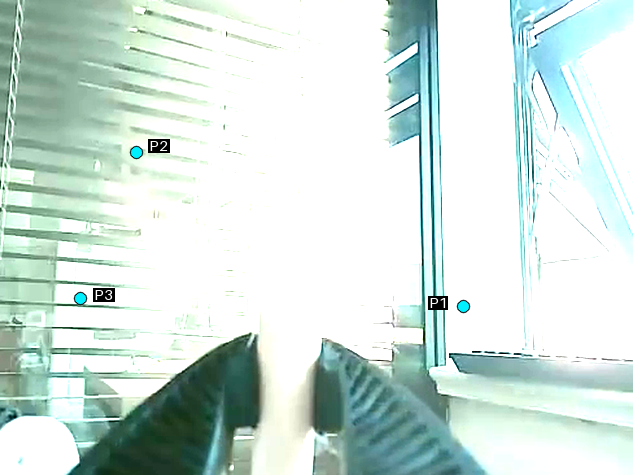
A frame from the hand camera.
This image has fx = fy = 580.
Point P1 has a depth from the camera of 772 mm.
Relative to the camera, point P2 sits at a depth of 651 mm.
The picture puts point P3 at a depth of 608 mm.
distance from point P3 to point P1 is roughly 469 mm
